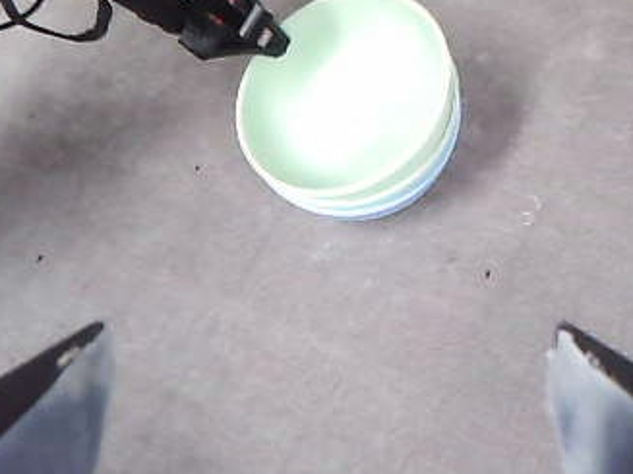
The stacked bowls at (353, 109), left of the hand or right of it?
Measured against the claw, the stacked bowls at (353, 109) lies right.

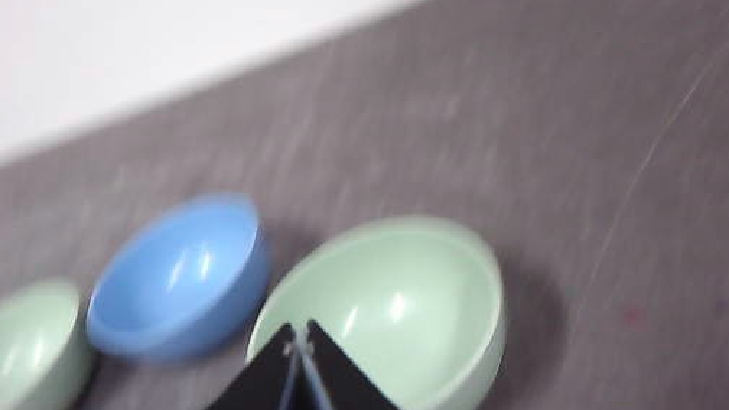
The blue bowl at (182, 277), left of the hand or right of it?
Measured against the claw, the blue bowl at (182, 277) lies left.

